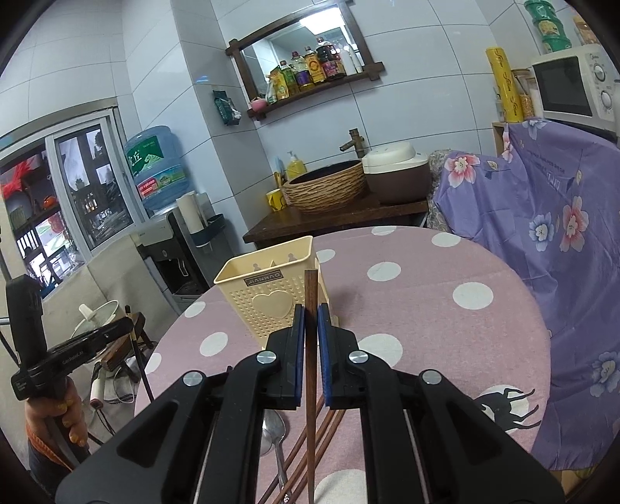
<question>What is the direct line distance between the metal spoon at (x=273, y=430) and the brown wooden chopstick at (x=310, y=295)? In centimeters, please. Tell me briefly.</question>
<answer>About 21.9 centimetres, straight-line.</answer>
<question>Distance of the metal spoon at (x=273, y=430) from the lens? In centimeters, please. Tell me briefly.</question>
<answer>The camera is 22.0 centimetres from the metal spoon at (x=273, y=430).</answer>
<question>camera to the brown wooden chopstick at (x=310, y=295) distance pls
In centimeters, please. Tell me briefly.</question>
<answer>I'd say 12.2 centimetres.</answer>
